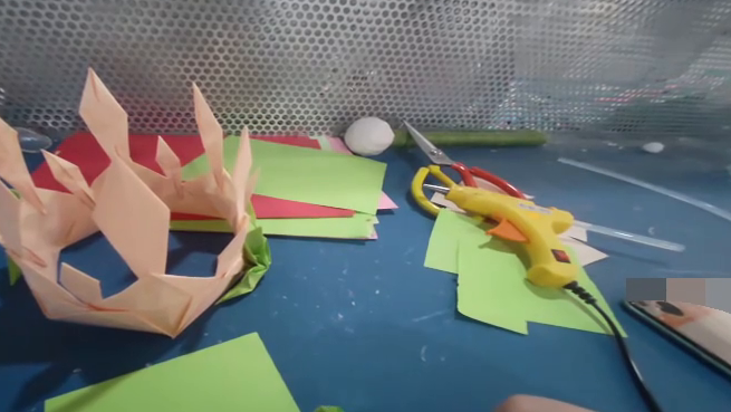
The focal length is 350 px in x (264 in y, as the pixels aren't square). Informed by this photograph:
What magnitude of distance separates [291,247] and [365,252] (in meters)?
0.06

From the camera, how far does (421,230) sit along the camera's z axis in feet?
1.07

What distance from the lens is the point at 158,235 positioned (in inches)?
5.29

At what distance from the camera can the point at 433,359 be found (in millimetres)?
210

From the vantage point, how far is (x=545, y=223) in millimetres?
325

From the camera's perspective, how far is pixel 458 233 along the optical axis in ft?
1.07

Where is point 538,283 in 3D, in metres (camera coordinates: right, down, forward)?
(0.123, 0.076, 0.287)

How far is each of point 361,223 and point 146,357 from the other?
0.657 feet

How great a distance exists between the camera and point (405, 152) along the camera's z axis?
0.49 metres

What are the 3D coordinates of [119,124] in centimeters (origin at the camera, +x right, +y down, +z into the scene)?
(-15.8, -7.1, 20.5)

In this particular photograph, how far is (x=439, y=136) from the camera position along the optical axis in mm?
501

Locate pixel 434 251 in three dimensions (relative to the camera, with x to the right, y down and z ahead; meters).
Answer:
(0.054, 0.048, 0.302)

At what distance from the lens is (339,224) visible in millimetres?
303

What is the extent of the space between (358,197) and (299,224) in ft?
0.26

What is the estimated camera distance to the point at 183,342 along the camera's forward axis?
0.601 ft

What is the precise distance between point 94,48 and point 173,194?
0.25 m

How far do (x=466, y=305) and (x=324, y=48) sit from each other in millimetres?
373

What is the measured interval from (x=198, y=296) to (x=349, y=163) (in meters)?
0.28
